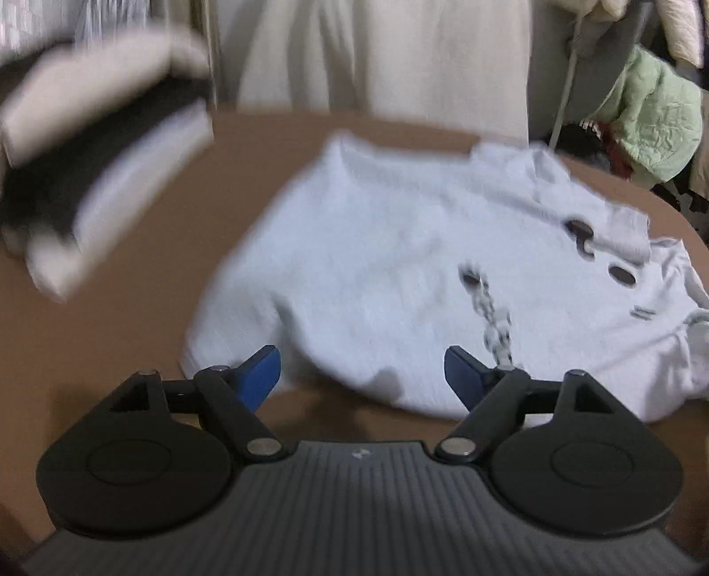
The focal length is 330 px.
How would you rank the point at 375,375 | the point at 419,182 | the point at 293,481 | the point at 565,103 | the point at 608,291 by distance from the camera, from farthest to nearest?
1. the point at 565,103
2. the point at 419,182
3. the point at 608,291
4. the point at 375,375
5. the point at 293,481

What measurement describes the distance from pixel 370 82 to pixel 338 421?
0.779 m

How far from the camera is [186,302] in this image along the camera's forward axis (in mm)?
283

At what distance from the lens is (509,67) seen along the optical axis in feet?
2.191

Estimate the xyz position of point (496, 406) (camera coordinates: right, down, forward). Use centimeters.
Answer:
(3.8, 3.3, 7.8)

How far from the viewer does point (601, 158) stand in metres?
0.826

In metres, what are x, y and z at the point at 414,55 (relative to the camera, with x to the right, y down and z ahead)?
(0.157, -0.577, 0.688)

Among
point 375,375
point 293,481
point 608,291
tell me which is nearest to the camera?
point 293,481

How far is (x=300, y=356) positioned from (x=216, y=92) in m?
1.251

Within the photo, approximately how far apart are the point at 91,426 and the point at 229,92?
1338mm

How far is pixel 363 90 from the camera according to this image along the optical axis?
29.34 inches

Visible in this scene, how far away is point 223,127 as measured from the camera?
0.576 metres

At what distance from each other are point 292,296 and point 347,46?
0.757m

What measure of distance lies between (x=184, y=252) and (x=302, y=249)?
0.452 ft

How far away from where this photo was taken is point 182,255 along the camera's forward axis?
32.5cm

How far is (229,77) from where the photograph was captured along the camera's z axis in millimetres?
1048

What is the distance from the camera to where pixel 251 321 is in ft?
0.824

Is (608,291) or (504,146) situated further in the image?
(504,146)

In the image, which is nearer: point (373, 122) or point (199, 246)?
point (199, 246)

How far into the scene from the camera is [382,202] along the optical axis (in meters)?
0.358

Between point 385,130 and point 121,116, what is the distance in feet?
1.449

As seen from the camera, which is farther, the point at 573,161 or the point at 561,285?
the point at 573,161

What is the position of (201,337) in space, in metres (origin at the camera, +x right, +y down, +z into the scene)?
(-0.120, 0.044, 0.243)
